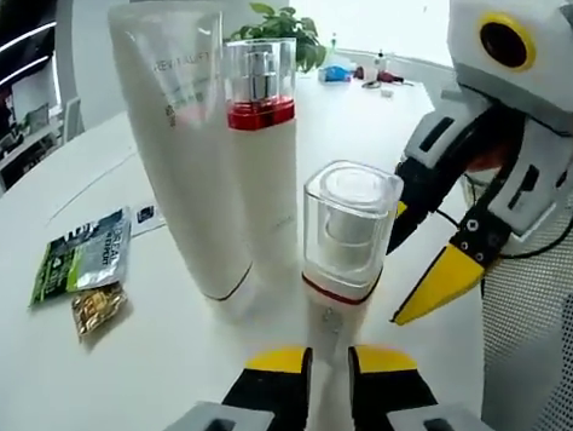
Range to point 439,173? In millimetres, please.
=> 112
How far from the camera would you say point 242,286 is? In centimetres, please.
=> 16.0
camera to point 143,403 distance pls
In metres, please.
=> 0.117
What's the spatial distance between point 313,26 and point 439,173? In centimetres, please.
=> 107.9
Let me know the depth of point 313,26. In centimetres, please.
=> 85.9
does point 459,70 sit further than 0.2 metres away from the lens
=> no
